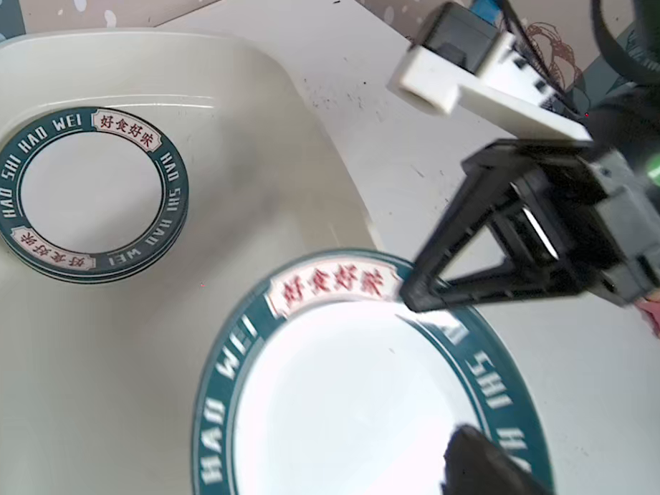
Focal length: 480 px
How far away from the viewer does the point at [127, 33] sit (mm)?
439 mm
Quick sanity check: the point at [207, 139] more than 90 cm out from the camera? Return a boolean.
False
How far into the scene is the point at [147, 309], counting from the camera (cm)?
40.4 cm
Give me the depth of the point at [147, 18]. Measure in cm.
58.8 cm
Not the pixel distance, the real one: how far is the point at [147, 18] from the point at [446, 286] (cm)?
52.5 cm
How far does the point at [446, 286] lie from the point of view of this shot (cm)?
28.6 cm
